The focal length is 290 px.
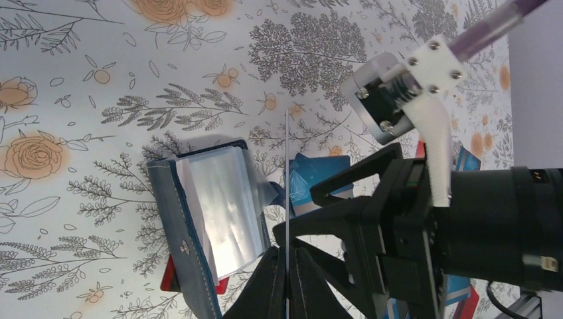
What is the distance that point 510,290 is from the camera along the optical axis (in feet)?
1.770

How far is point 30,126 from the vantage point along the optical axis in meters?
0.175

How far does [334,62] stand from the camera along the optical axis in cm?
31.0

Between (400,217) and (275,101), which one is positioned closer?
(400,217)

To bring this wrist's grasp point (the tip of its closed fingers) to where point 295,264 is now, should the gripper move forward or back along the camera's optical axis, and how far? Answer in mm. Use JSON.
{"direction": "back", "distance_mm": 17}

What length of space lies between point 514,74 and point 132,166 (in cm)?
69.8

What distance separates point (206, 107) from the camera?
23.4 centimetres

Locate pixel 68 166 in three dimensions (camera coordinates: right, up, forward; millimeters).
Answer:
(-139, -5, 185)

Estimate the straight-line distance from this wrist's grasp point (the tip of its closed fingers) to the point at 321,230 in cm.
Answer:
6.5

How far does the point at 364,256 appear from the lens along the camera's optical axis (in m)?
0.140

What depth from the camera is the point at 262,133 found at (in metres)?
0.262

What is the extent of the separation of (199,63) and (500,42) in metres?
0.581

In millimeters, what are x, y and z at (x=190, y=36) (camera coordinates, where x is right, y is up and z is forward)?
(-74, 97, 228)

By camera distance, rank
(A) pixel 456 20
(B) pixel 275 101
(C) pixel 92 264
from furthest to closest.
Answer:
(A) pixel 456 20 → (B) pixel 275 101 → (C) pixel 92 264

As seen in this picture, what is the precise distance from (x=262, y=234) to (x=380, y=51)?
10.25 inches

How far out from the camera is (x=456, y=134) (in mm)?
443

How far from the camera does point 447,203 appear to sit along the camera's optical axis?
0.440 ft

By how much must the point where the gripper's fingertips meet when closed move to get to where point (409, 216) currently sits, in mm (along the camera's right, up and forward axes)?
(53, 9, 30)

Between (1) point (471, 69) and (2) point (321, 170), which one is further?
(1) point (471, 69)

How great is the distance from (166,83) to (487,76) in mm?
540

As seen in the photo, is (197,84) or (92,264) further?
(197,84)

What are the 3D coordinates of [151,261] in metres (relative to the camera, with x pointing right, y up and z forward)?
(-0.097, -0.076, 0.210)

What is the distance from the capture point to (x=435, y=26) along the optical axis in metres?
0.417

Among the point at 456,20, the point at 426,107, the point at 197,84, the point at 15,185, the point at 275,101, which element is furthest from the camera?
the point at 456,20

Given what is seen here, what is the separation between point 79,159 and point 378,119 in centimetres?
18.8

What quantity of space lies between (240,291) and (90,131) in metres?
0.172

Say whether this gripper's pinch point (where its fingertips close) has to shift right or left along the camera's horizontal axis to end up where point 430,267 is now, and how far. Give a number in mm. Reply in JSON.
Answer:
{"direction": "right", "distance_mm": 63}
